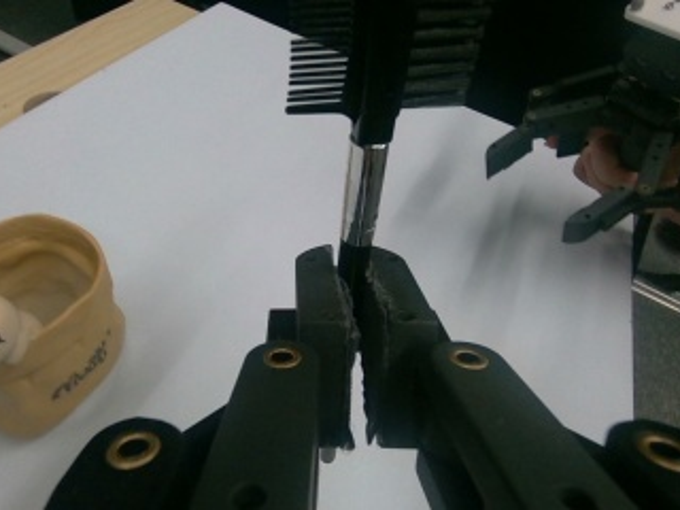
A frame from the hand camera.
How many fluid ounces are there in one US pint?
16 fluid ounces
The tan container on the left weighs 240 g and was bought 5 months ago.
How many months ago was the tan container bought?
5 months ago
Estimate, in the real 3D scene, the distance from point column 604, row 304 to point column 3, row 79. Use millimetres. No need to be exact.
Best guess: 563 millimeters.
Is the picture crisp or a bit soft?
A bit soft and grainy
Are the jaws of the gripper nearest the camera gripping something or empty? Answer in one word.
Gripping
What depth would a depth sensor at the camera report for the comb near column 364, row 192? Use millimetres. No need to be exact.
I'd estimate 88 millimeters.
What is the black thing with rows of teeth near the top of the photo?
It is a black hair comb or comb-like hair brush.
Which would the camera see as farther away: point column 604, row 304 or point column 383, row 343?
Point column 604, row 304 is the farther one.
